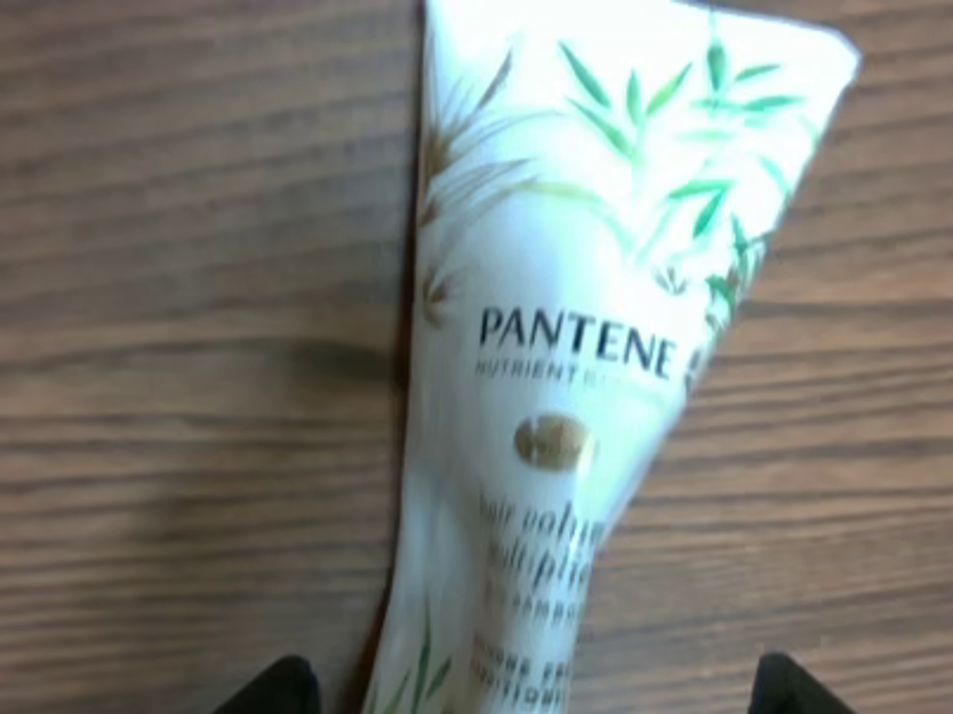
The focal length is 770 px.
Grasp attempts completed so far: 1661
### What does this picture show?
A white Pantene tube decorated with green and brown leaves lies on a brown wood-grain surface, with dark gripper tips at the bottom edge.

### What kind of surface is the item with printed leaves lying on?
A brown wood-grain surface

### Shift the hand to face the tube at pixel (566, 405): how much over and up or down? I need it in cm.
right by 0.8, then up by 2.4

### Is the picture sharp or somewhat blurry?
Somewhat blurry

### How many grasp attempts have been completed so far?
1661 grasp attempts have been completed so far.

